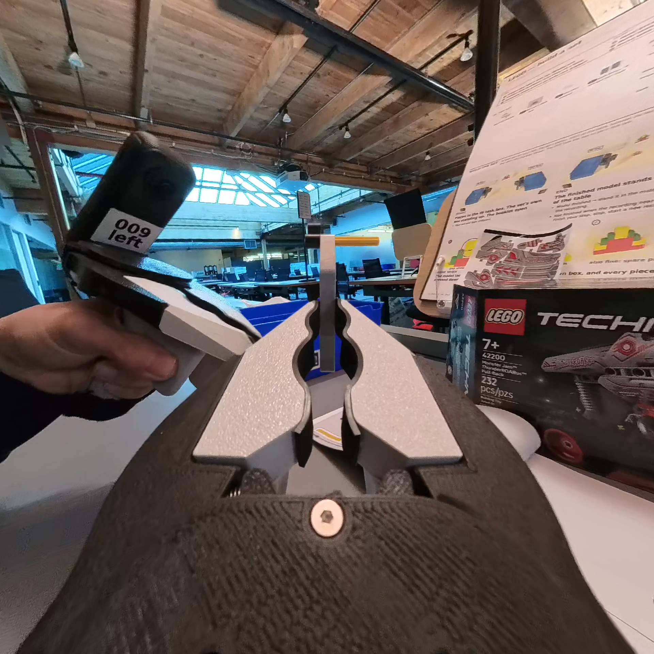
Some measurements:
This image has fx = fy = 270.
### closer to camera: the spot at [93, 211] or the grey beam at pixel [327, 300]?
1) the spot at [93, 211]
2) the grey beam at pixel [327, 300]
2) the grey beam at pixel [327, 300]

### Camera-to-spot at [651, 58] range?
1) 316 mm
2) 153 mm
1) 316 mm

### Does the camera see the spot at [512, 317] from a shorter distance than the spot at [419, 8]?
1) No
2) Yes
2) Yes

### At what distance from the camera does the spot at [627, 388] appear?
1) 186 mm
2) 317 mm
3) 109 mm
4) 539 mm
1) 186 mm

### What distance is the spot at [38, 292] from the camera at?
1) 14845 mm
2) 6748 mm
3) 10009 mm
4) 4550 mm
4) 4550 mm

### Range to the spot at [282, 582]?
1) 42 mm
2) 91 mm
1) 42 mm

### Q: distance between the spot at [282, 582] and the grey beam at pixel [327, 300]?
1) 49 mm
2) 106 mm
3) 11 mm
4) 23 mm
2) 106 mm

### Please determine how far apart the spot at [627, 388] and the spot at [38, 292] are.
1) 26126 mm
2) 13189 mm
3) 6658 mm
3) 6658 mm

